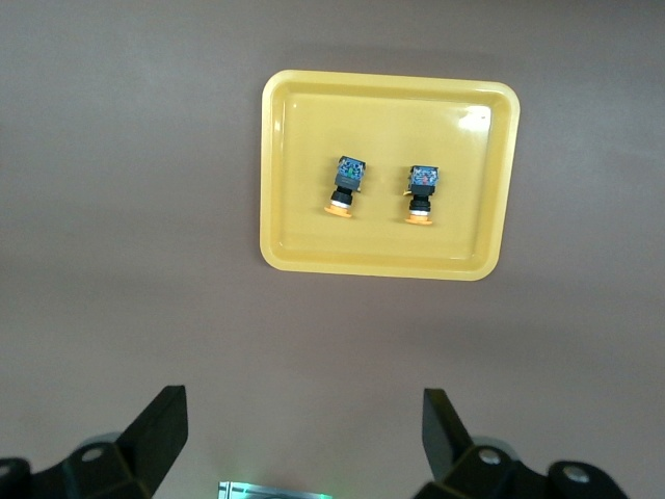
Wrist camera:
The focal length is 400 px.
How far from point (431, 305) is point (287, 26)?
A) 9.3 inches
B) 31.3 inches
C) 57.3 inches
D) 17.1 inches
D) 17.1 inches
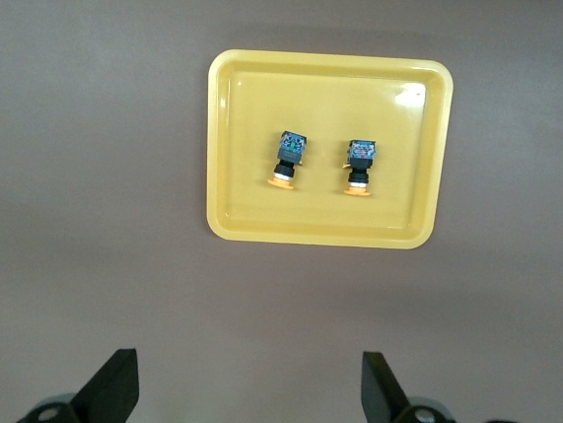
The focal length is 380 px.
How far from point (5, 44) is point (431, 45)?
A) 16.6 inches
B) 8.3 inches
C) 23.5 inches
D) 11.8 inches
C) 23.5 inches
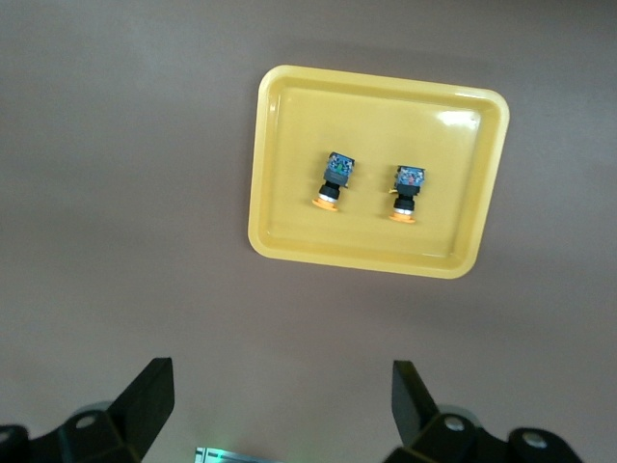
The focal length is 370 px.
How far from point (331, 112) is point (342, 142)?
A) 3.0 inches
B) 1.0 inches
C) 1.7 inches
C) 1.7 inches
